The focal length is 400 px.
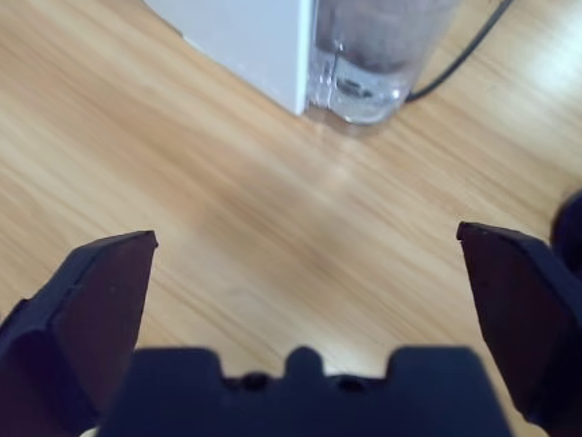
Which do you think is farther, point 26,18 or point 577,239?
point 26,18

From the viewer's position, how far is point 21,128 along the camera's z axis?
0.348m

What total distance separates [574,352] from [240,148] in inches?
11.91

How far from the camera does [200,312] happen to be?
0.310 metres

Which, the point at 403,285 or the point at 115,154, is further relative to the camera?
the point at 115,154

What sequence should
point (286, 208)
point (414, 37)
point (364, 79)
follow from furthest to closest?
point (286, 208), point (364, 79), point (414, 37)

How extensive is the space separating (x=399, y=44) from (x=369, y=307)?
186mm

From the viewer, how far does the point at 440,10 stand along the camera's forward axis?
0.210m

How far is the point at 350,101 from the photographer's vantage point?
0.306 metres

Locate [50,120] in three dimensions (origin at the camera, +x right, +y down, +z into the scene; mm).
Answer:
(-201, -82, 350)

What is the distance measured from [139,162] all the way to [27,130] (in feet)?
0.319

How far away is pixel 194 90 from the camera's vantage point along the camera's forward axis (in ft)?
1.180

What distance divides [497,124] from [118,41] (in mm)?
339

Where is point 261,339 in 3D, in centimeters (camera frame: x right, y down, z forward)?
(-2.3, 9.4, 30.5)

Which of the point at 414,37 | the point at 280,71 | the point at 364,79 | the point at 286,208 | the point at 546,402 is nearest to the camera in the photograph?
the point at 546,402

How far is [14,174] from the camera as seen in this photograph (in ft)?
1.108

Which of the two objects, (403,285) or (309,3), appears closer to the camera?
(309,3)

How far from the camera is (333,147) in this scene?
348 mm

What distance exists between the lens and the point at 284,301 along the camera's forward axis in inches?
12.32

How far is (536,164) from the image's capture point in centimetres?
34.6

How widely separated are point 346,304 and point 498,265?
8.77 inches

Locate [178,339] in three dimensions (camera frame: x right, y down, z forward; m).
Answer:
(-0.086, 0.093, 0.304)
